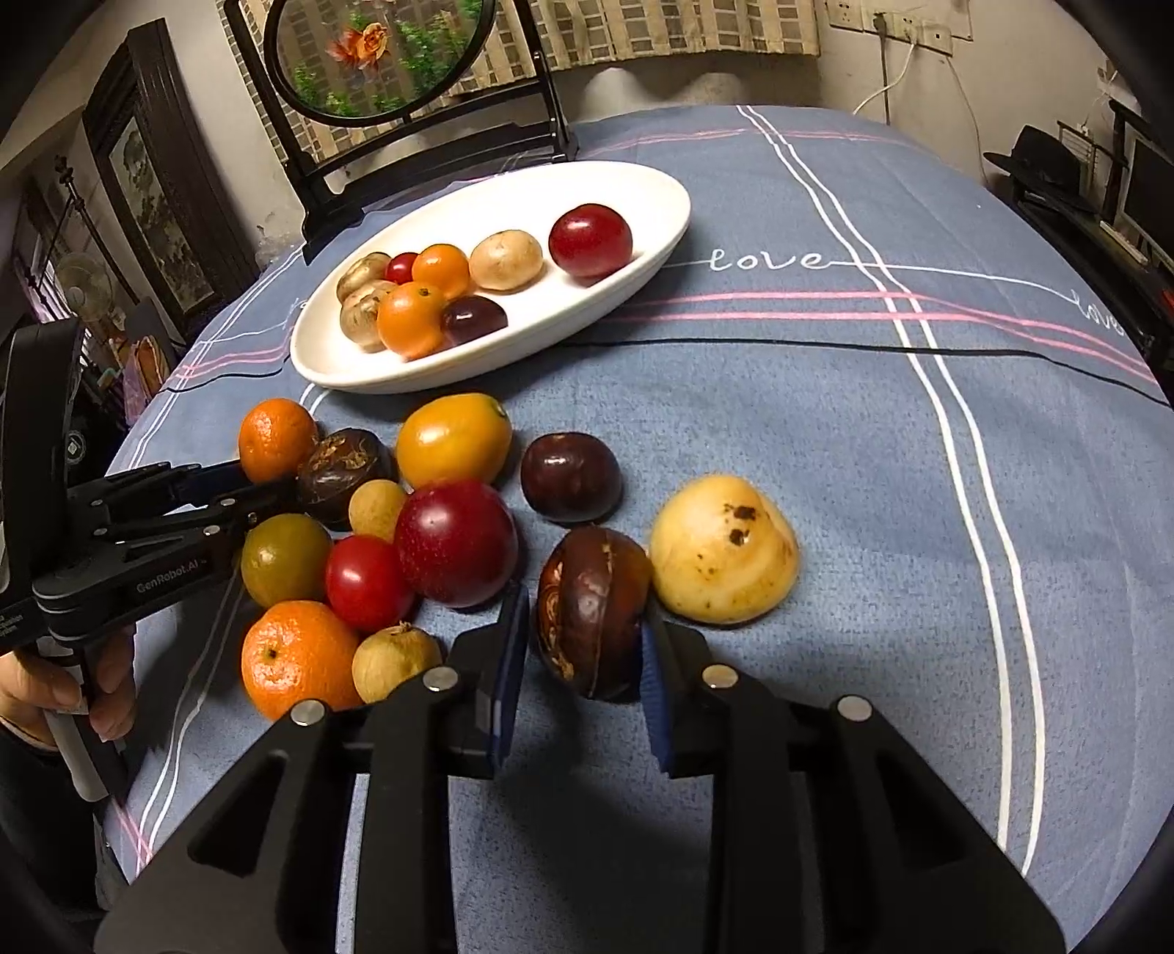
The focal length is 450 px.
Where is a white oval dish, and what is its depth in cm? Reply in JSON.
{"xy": [621, 187], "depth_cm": 26.0}
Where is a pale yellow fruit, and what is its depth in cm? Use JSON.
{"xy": [723, 551], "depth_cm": 9.7}
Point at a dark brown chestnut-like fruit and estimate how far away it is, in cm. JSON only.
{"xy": [593, 584], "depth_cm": 9.9}
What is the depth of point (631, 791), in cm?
9.3
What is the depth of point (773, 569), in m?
0.097
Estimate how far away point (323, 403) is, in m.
0.220
